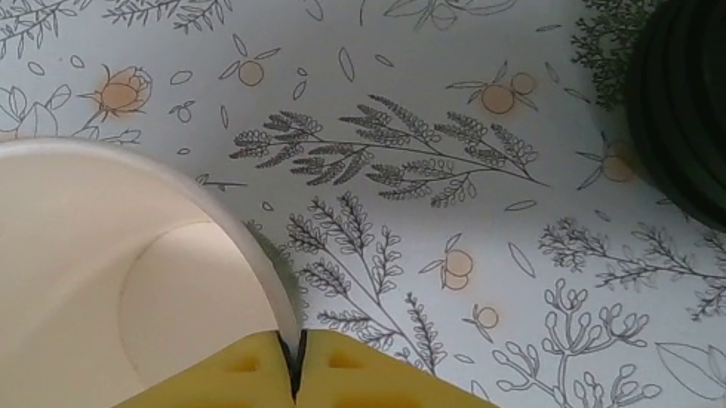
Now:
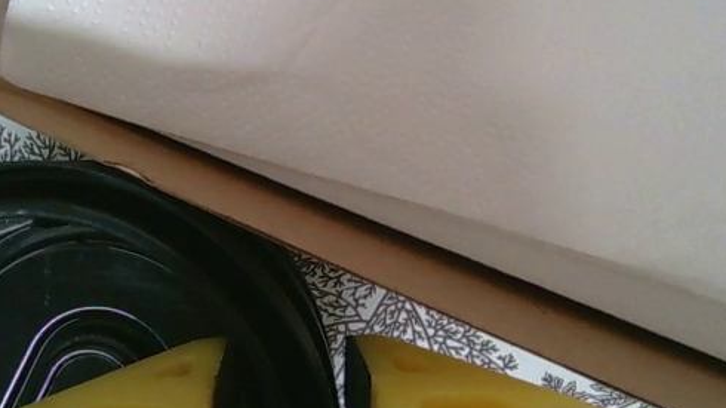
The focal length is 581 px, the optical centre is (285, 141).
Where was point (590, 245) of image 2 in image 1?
out of view
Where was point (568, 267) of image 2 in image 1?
out of view
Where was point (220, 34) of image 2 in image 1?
out of view
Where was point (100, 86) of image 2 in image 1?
out of view
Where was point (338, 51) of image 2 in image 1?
out of view
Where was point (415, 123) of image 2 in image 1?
out of view
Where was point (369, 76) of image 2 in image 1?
out of view
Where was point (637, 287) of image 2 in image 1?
out of view
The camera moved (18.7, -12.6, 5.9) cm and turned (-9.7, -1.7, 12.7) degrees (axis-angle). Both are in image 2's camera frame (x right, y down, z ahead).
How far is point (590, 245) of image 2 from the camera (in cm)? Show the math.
In image 1: out of view, so can't triangulate
Depth ≈ 8.8 cm
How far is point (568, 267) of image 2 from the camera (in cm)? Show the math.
In image 1: out of view, so can't triangulate
Depth ≈ 8.9 cm
